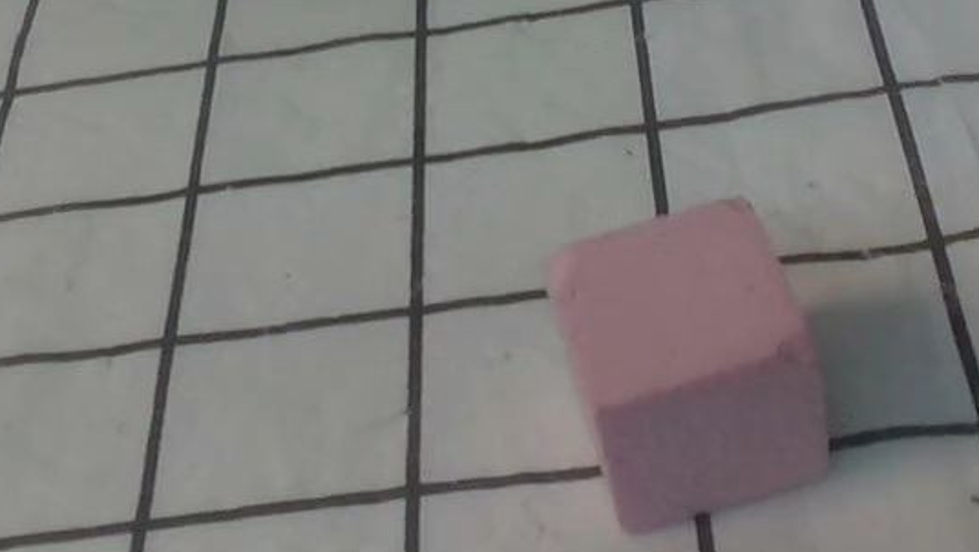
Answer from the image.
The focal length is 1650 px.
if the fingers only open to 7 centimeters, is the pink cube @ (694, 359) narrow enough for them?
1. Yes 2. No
1
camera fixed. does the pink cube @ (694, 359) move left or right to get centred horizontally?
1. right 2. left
2
